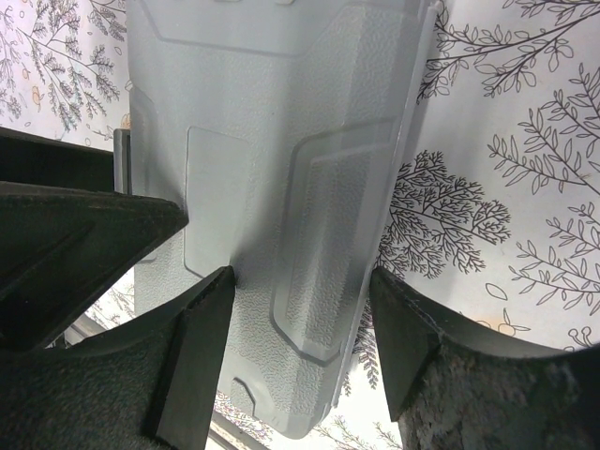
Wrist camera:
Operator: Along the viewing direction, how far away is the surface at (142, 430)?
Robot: 0.070 m
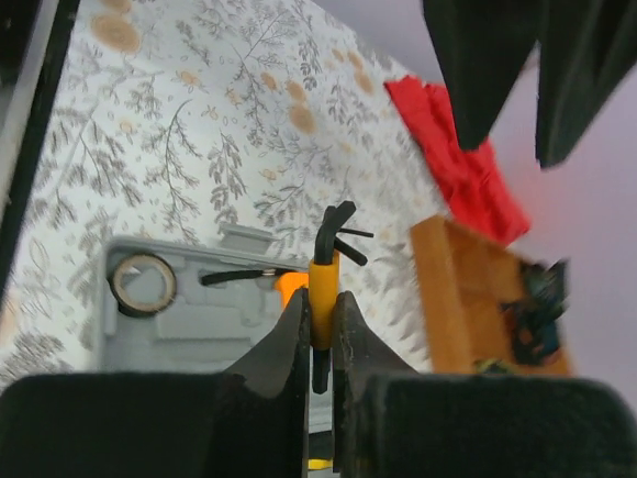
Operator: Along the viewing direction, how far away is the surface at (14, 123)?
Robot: 0.285 m
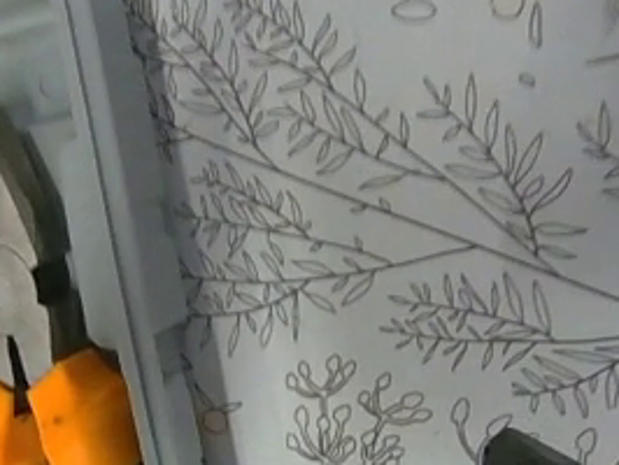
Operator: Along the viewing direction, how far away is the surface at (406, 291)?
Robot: 0.180 m
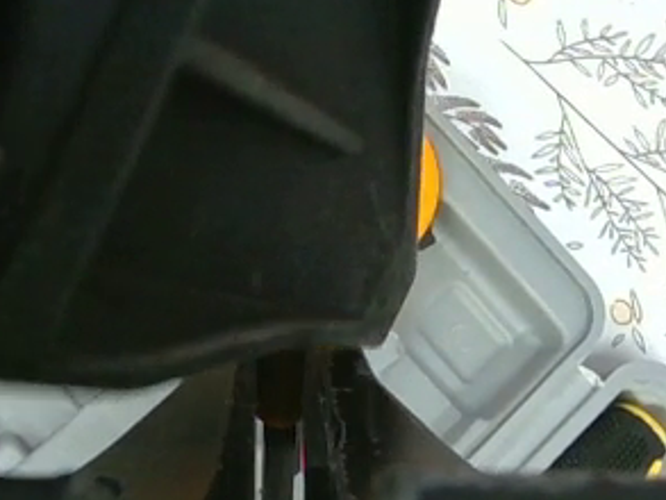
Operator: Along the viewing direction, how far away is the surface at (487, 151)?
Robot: 0.277 m
